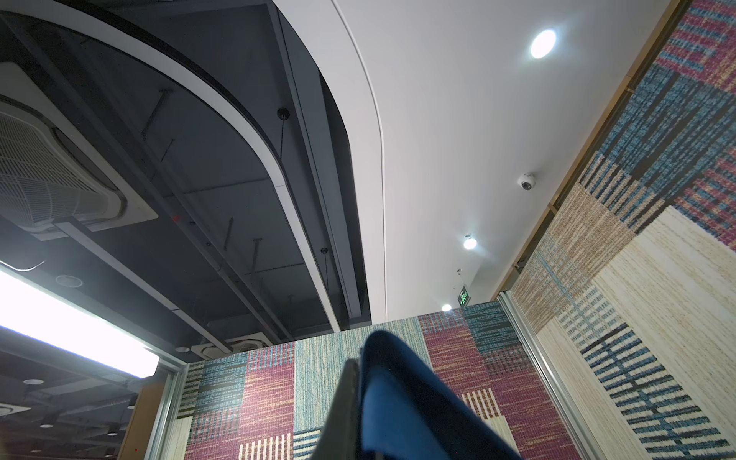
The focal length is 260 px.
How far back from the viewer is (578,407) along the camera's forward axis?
0.628 metres

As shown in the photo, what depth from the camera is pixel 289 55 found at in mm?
1669

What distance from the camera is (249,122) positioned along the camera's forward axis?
1.431m

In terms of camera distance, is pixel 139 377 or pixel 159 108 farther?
pixel 159 108

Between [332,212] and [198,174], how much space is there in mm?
1357

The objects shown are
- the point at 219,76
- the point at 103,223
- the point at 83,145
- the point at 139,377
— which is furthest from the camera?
the point at 219,76

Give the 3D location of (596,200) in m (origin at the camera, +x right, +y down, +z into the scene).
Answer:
(0.430, -0.046, 0.479)

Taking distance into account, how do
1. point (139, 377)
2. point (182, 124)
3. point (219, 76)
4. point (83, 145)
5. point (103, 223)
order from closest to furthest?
point (139, 377)
point (83, 145)
point (103, 223)
point (219, 76)
point (182, 124)

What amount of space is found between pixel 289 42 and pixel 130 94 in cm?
140.1

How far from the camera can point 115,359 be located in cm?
56.0

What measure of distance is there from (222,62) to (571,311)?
8.214 feet

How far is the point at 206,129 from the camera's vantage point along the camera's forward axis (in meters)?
2.280

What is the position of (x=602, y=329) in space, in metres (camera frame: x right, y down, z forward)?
(0.480, 0.193, 0.521)

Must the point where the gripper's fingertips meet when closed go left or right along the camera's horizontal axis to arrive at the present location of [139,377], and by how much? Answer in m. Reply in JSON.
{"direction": "left", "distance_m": 0.529}

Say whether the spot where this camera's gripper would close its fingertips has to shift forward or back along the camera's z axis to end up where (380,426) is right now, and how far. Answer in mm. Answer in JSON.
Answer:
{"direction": "back", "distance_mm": 27}

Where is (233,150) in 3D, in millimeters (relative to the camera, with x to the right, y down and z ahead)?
(-1236, -674, 2445)

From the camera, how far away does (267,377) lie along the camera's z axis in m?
0.747

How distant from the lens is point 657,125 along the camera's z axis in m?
0.369

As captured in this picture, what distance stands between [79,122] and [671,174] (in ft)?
7.786

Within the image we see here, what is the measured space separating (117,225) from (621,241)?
2585 mm

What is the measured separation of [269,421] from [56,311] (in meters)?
0.503

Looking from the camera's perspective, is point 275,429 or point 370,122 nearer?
point 275,429

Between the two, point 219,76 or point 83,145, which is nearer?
point 83,145

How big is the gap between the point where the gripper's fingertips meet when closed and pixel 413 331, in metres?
0.762

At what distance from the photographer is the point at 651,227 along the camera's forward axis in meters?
0.402

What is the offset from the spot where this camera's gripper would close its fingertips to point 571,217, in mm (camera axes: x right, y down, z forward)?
(432, -69, 443)

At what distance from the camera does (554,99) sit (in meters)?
1.652
